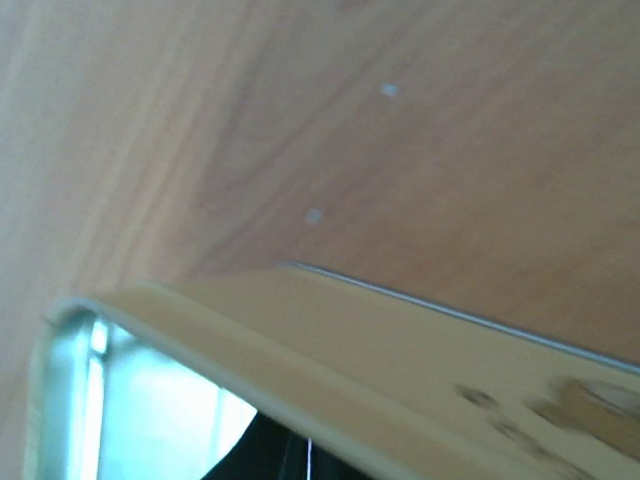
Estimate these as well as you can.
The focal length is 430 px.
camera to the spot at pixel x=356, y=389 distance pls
5.5 cm.
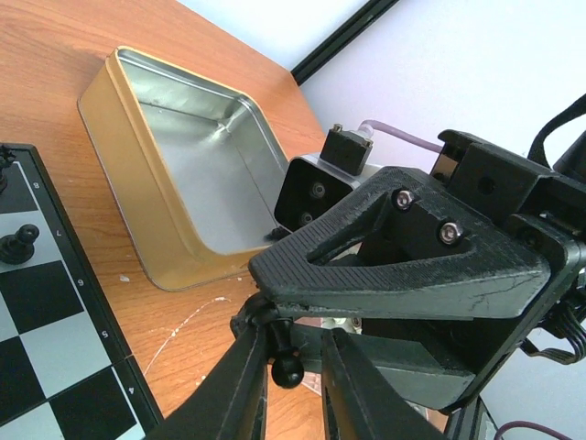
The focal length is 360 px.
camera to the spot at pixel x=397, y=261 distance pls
14.4 cm.
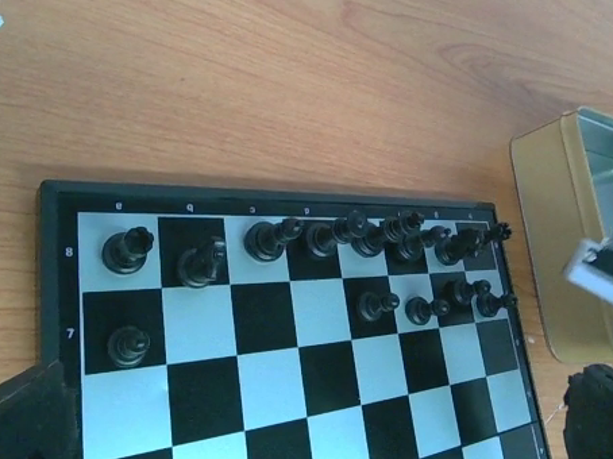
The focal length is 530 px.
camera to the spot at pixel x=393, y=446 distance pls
26.7 cm.
